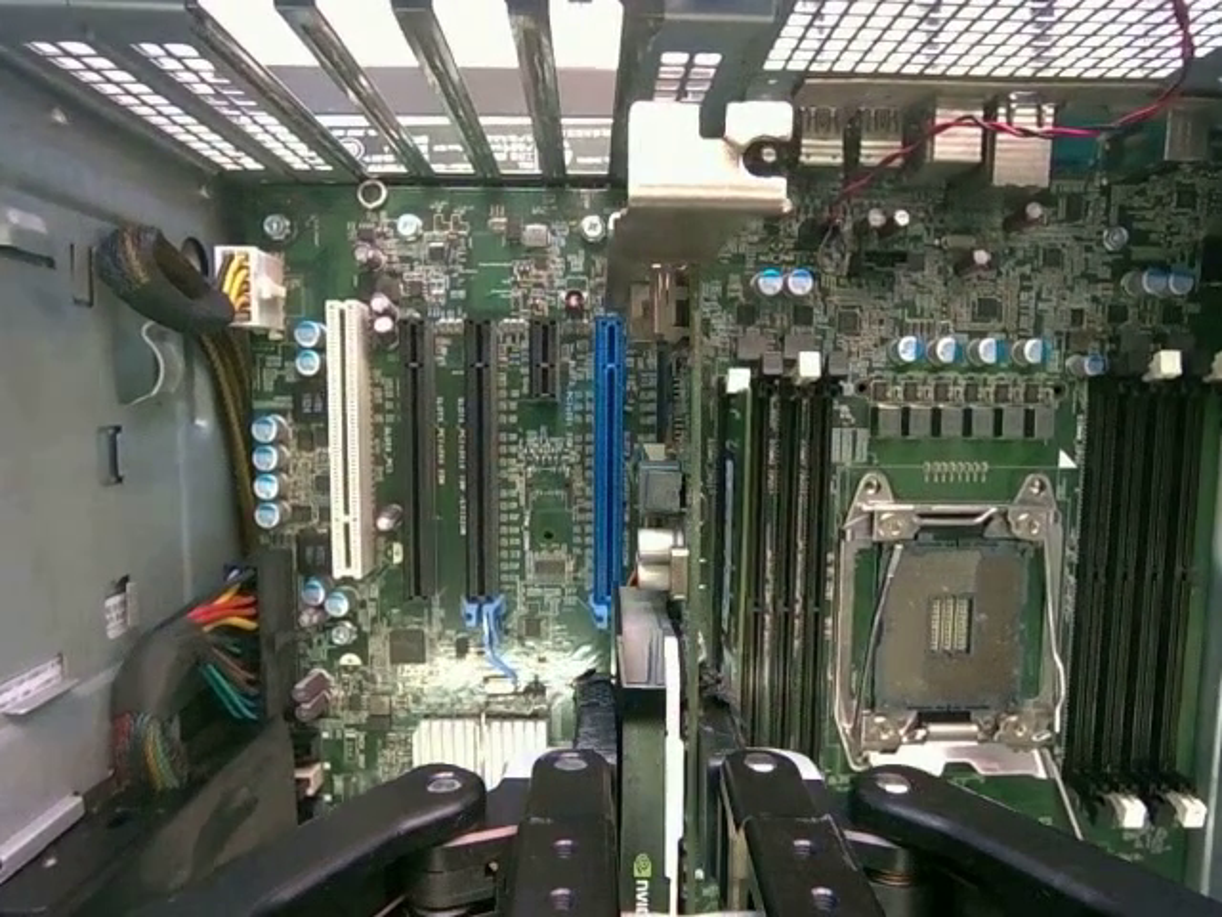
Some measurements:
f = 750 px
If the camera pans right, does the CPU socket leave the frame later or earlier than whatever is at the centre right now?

Later

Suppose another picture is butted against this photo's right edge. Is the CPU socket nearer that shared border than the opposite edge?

Yes

